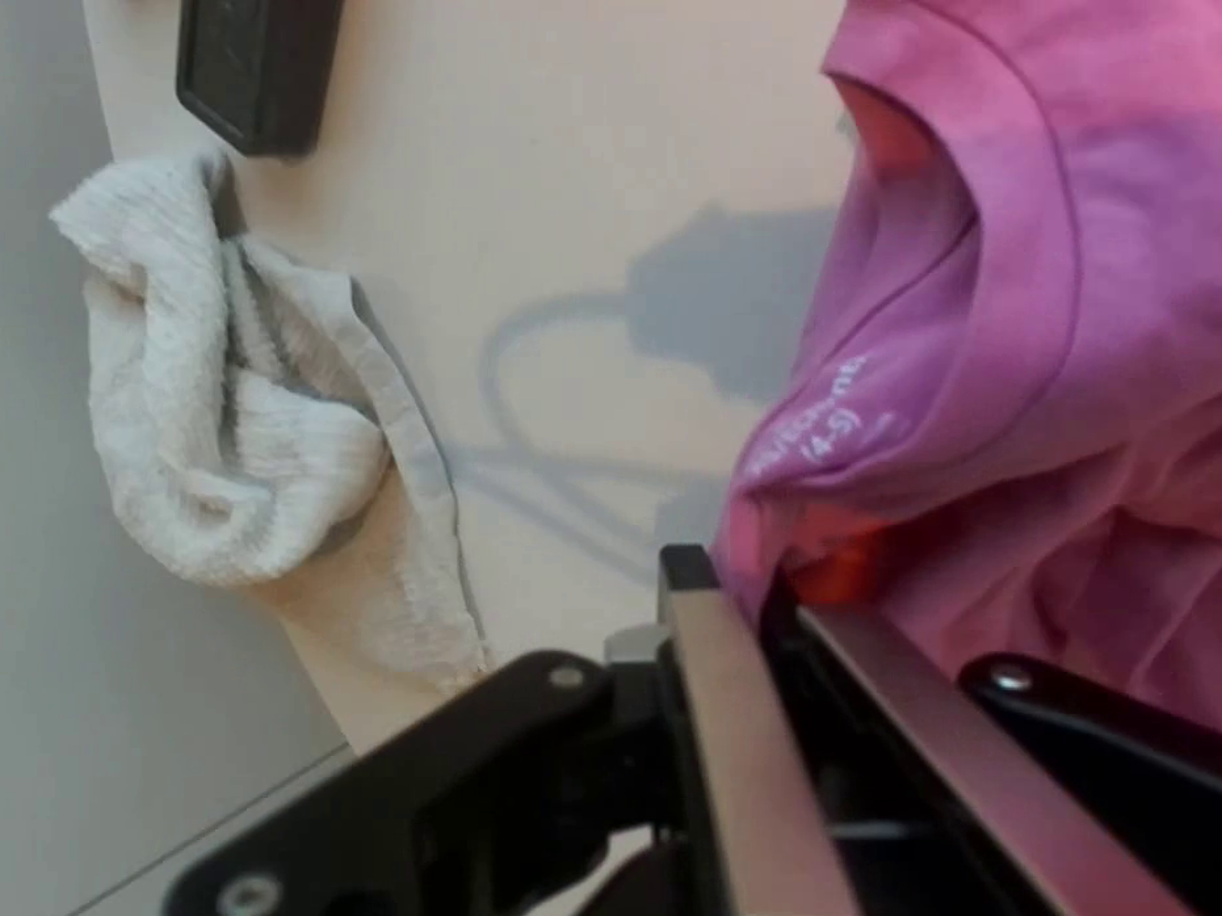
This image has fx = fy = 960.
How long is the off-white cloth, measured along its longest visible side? 0.205 m
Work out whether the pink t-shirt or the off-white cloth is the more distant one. the off-white cloth
